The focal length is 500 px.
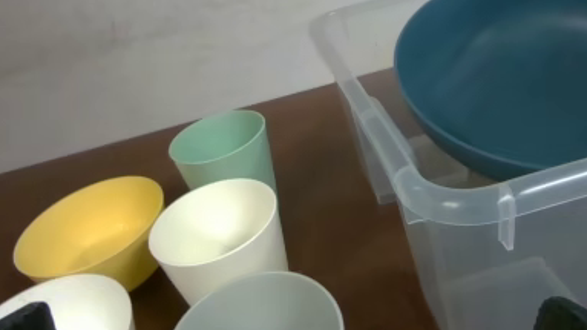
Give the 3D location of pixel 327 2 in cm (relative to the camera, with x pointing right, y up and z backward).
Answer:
(3.9, 18.8, -57.2)

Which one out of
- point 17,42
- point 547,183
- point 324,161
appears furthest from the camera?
point 17,42

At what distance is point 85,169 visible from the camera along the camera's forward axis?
58.8cm

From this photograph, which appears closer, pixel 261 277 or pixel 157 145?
pixel 261 277

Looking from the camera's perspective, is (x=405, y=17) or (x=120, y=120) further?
(x=120, y=120)

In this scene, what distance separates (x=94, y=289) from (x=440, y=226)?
0.248 metres

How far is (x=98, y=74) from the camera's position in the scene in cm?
58.8

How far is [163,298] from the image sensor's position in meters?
0.368

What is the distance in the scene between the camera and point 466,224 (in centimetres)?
17.0

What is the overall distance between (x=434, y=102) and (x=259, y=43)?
0.300 m

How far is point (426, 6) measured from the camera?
1.140 feet

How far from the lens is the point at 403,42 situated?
329mm

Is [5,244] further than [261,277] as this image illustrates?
Yes

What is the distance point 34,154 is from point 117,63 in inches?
6.49

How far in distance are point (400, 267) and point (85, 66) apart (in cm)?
44.1

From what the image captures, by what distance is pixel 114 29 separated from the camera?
0.566 metres

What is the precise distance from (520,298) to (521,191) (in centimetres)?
6.5

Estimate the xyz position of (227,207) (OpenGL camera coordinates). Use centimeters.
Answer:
(-4.2, -2.7, -32.2)

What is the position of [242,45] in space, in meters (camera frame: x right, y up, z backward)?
(-0.060, 0.142, -0.588)

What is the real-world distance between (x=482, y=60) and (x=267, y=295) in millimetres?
244

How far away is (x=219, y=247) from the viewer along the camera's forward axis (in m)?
0.326

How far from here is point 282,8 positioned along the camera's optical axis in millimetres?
571

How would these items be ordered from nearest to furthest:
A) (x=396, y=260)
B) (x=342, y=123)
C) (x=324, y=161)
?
(x=396, y=260), (x=324, y=161), (x=342, y=123)
